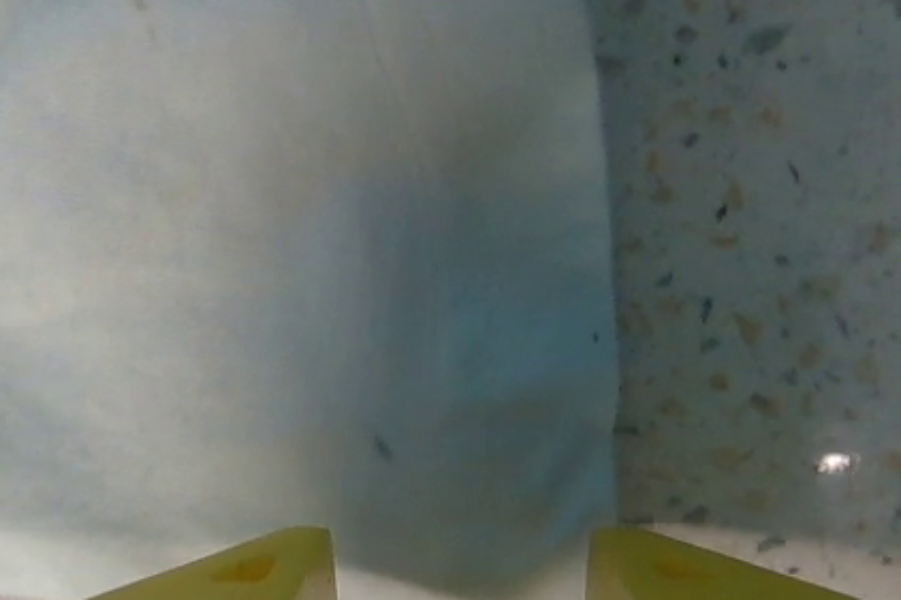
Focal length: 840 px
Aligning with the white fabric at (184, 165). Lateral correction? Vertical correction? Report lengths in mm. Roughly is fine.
33 left; 38 up
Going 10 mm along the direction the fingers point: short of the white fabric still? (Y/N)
Y
